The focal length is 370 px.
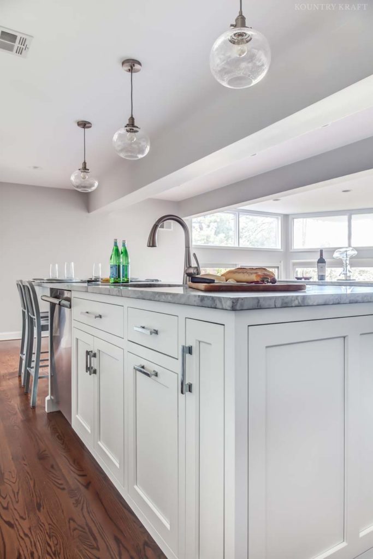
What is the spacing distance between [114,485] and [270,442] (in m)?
1.02

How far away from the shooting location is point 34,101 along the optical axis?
3.39 meters

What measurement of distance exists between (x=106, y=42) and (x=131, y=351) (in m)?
2.24

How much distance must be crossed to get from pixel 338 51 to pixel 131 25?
51.9 inches

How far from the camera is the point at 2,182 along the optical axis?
19.7 feet

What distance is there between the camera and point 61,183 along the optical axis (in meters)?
6.20

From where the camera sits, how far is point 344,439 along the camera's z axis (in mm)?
1123

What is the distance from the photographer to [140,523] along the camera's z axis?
4.66 ft

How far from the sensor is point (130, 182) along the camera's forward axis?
511cm

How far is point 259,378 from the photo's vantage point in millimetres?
950

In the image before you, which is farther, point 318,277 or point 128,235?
point 128,235

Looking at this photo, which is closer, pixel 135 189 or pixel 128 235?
pixel 135 189

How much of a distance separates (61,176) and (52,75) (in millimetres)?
2927

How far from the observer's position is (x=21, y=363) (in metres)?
3.66

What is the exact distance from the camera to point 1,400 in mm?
2896

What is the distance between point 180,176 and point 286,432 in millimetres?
3693

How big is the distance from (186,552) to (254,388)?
571 millimetres

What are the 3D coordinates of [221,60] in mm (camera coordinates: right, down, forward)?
(159, -982, 1663)

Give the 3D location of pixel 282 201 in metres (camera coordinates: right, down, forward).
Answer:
(1.86, -1.51, 7.16)

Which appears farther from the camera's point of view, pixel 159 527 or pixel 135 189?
pixel 135 189

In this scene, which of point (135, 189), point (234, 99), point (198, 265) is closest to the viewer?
point (198, 265)

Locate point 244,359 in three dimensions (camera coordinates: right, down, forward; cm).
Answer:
(14, 20, 91)

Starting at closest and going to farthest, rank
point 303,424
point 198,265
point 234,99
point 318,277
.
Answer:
point 303,424 < point 198,265 < point 234,99 < point 318,277
